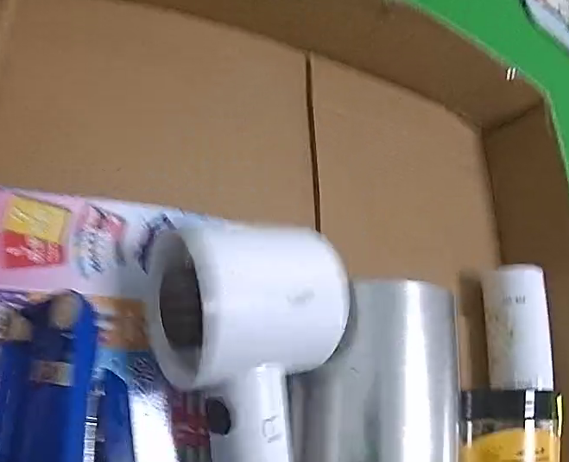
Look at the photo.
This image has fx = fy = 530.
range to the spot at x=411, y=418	19 cm.
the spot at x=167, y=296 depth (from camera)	19 cm.
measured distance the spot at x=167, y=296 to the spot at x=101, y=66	13 cm.
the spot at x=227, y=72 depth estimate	29 cm.
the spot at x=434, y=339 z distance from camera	20 cm.
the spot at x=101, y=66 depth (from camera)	25 cm.
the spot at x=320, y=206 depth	29 cm.
